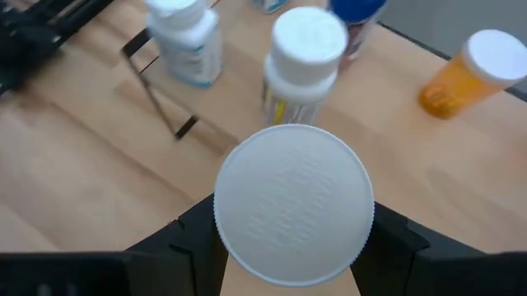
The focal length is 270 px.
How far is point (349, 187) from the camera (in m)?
0.08
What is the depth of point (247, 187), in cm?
7.6
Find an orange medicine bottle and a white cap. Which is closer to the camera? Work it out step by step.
Orange medicine bottle: at (487, 68), depth ≈ 18.6 cm
White cap: at (293, 194), depth ≈ 7.5 cm
Compare the depths: 7.5 < 18.6
Closer to the camera: white cap
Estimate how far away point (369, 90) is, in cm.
25.3
